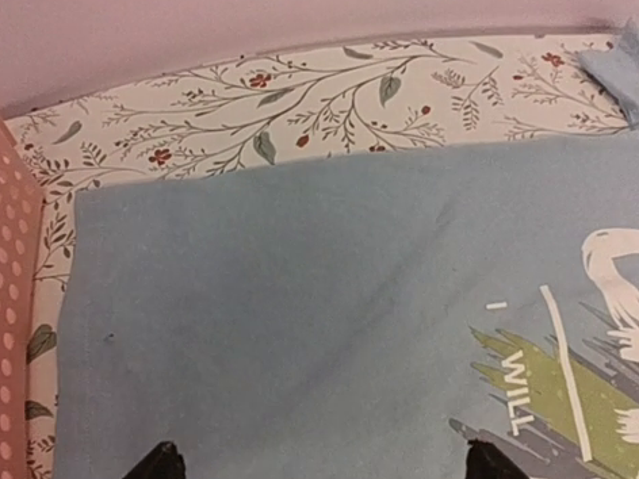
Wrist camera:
Seen from the camera, pixel (372, 288) lies at a depth of 23.5 cm.
Straight-line distance, pixel (137, 370) to pixel (410, 35): 31.8 cm.
The direct distance between pixel (247, 94) and pixel (370, 397) works out to 22.2 cm.
Looking through the camera, pixel (410, 35) is about 35.1 cm away.
The depth at pixel (137, 370) is 21.9 cm.
